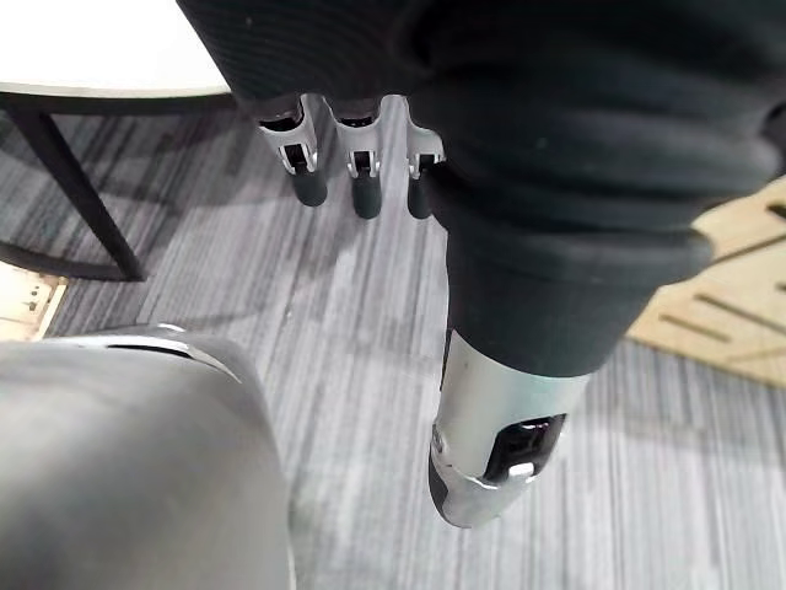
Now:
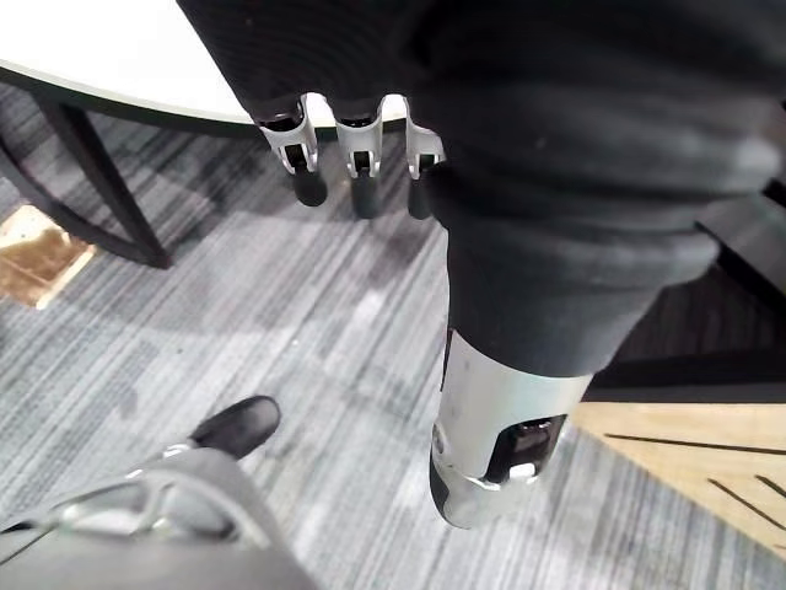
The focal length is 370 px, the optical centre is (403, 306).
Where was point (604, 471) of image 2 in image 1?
hidden
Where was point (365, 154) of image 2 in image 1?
on the gripper
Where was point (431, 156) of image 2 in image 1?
on the gripper
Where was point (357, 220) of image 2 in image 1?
hidden
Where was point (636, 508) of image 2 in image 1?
[618, 385]
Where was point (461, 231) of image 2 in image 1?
on the gripper
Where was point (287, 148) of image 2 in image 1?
on the gripper
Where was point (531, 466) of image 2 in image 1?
on the gripper
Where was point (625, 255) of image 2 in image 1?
on the gripper
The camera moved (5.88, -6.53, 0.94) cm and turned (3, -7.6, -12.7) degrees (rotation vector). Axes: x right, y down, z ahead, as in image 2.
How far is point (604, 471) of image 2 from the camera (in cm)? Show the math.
In image 1: hidden, so can't triangulate
Estimated depth ≈ 68.9 cm
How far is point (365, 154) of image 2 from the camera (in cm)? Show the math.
In image 1: it moves with the camera, so can't triangulate
Estimated depth ≈ 16.1 cm
